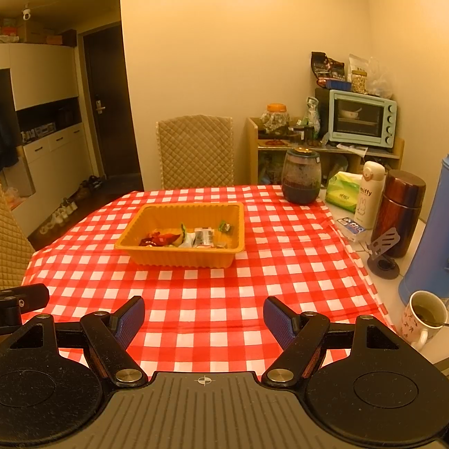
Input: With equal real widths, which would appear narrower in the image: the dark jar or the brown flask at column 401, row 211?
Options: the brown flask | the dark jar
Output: the dark jar
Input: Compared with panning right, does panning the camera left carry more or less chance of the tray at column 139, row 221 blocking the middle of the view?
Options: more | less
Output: more
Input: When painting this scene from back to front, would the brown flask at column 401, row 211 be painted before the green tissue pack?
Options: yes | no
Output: no
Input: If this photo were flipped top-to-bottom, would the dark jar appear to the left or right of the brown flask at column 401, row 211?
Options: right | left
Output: left
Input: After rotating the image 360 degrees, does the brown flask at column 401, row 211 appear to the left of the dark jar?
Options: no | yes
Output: no
